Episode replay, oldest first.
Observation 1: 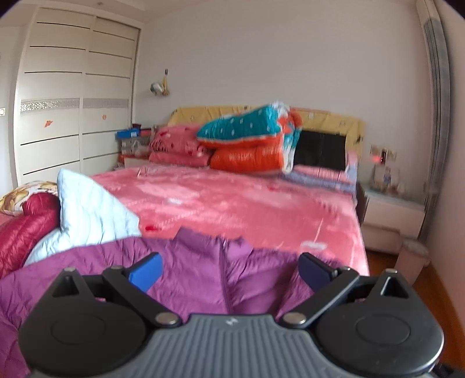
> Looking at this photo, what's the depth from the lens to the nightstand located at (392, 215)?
roughly 1.2 m
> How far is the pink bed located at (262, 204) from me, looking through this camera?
roughly 1.0 m
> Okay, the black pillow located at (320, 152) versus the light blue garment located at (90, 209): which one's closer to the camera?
the light blue garment
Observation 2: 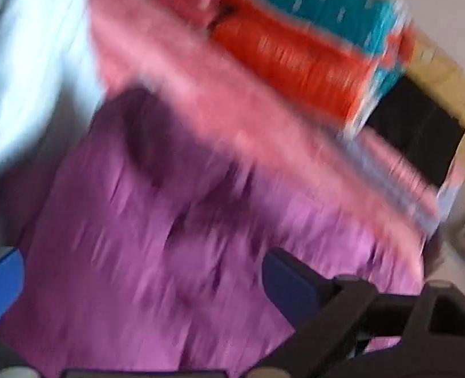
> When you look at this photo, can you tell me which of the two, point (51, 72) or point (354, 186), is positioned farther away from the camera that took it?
point (354, 186)
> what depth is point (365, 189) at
roughly 1.3 m
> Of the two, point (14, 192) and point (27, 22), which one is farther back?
point (14, 192)
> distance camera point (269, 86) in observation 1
roughly 1.7 m
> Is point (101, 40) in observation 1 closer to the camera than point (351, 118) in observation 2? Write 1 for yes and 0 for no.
0
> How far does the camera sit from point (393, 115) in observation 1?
roughly 1.3 m
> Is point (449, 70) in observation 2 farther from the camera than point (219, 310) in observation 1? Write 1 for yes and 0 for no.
1
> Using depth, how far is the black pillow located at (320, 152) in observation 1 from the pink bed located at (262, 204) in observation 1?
roughly 0.6 m
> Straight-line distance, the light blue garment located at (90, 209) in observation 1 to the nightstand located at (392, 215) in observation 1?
roughly 1.6 m
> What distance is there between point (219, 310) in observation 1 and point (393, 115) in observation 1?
roughly 1.9 m
